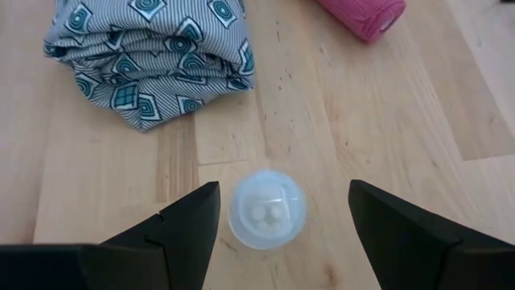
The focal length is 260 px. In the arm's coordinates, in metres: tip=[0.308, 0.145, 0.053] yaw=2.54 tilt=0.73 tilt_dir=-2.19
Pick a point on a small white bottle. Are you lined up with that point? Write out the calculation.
Small white bottle: at (267, 209)
Where the gripper would land if it went straight down: (283, 191)
Gap right in the image ≈ -0.007 m
Gap up in the image ≈ -0.007 m
Image right, in the arm's axes = (cos(yaw), sin(yaw)) = (cos(2.54), sin(2.54)) = (-0.824, 0.566)
Image up, in the arm's axes = (-sin(yaw), cos(yaw)) = (-0.566, -0.824)
Move = gap right × image right + gap up × image up = -0.007 × (-0.824, 0.566) + (-0.007) × (-0.566, -0.824) = (0.010, 0.002) m
New position = tip + move = (0.308, 0.145) + (0.010, 0.002) = (0.318, 0.147) m
Length of the move = √(0.010² + 0.002²) = 0.010 m
Lined up (within 0.02 m)? 0.010 < 0.02, so yes
